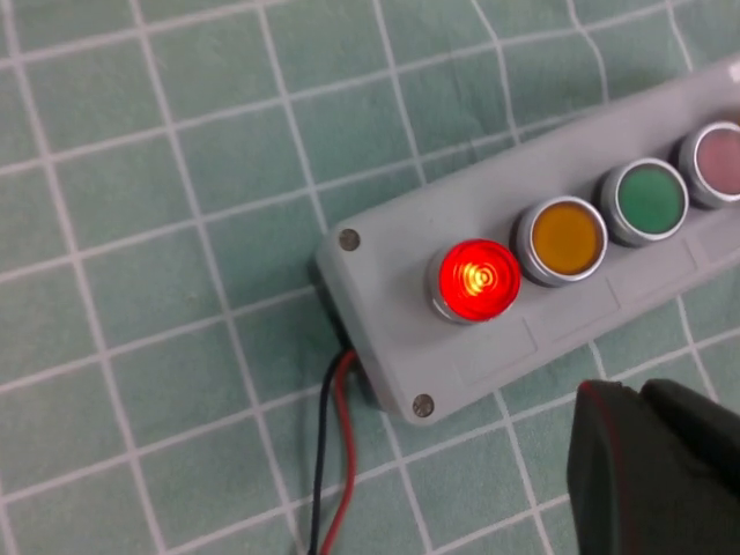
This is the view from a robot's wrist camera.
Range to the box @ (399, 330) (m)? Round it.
~0.22 m.
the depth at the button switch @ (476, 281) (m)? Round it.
~0.21 m.
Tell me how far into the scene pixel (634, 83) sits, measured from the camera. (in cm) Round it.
~32 cm.
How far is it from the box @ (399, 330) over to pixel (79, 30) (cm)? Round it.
~18 cm.
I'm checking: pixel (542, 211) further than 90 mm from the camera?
Yep.
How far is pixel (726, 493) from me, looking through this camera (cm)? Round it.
~8 cm.
